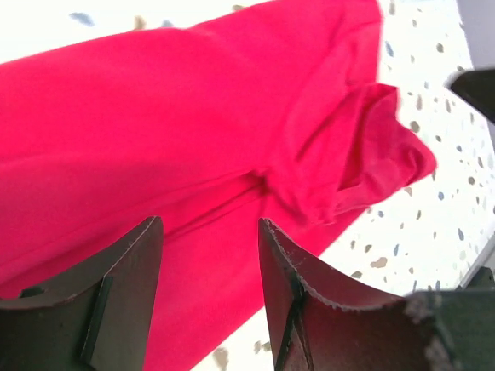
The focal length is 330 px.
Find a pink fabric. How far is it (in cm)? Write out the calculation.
Location: (240, 117)
Edges: (138, 32), (222, 338)
Apparent size = √((222 − 138)² + (338 − 32)²) = 317 px
Actual size ≈ 22.1 cm
Distance from the camera = focal length × actual size / apparent size = 330 × 22.1 / 317 = 23.0 cm
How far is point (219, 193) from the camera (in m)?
0.244
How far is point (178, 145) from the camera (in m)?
0.216
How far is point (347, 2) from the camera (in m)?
0.301
